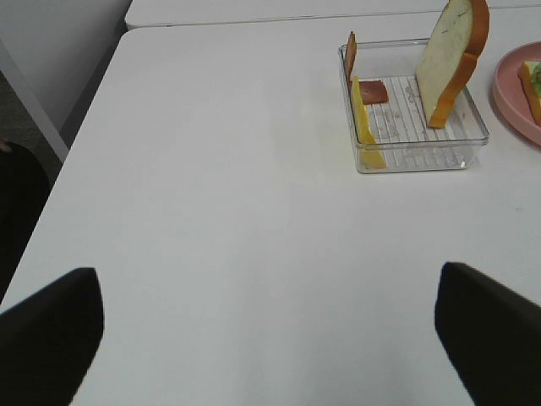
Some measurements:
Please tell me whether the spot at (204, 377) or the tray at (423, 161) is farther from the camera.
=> Farther: the tray at (423, 161)
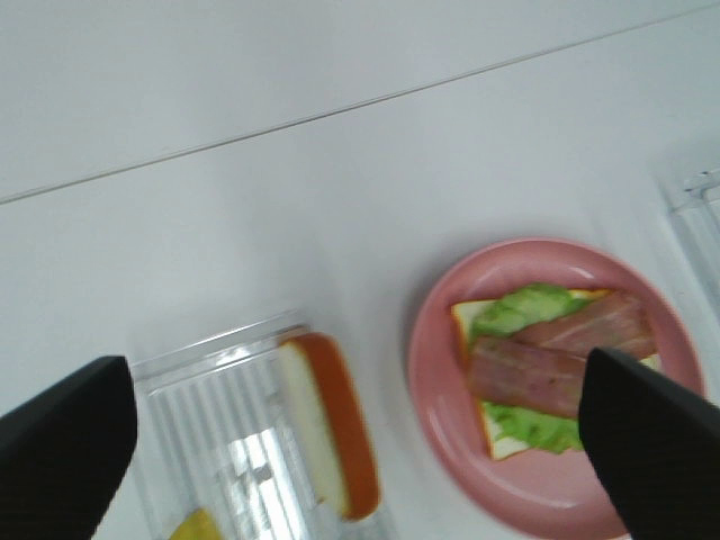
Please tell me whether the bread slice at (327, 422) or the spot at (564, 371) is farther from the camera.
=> Farther: the spot at (564, 371)
